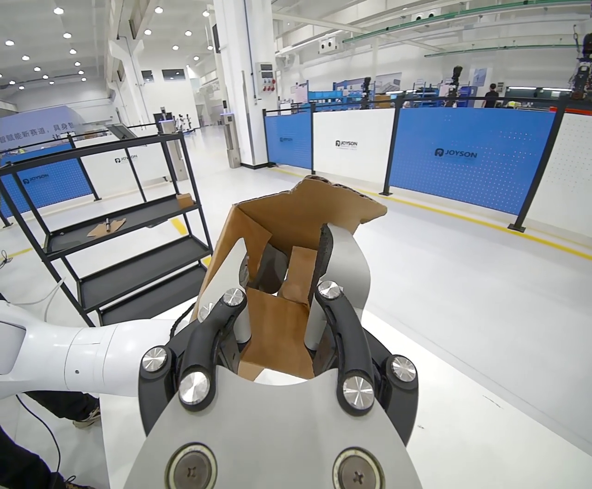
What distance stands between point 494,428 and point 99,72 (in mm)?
7965

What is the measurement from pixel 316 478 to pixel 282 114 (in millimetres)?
4864

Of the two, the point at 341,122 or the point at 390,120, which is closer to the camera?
the point at 390,120

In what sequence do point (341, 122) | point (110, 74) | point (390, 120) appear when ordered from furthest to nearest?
point (110, 74)
point (341, 122)
point (390, 120)

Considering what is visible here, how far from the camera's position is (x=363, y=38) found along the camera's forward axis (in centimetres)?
454.1

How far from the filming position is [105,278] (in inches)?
51.56

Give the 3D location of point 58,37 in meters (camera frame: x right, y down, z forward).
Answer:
(-4.561, -4.260, 4.061)

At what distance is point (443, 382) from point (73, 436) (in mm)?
1441

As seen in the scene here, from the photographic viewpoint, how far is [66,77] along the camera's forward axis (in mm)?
4677

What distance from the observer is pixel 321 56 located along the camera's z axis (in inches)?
202.55

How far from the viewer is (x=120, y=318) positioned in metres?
1.30

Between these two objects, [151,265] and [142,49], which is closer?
[151,265]

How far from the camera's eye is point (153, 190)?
373.4 cm

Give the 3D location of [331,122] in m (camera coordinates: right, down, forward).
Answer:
(0.751, -1.814, 3.301)

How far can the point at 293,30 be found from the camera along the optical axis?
486.4cm

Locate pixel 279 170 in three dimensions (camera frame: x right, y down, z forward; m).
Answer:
(-0.072, -1.404, 4.353)

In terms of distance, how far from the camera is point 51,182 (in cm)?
304.6

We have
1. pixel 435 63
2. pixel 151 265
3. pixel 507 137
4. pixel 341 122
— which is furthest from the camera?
pixel 435 63

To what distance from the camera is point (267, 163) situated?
15.037 ft

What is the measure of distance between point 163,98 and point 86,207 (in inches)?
124.29

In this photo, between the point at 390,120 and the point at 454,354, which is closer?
the point at 454,354

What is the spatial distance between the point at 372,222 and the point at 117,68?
21.238 ft

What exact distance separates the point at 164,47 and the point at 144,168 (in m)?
3.24
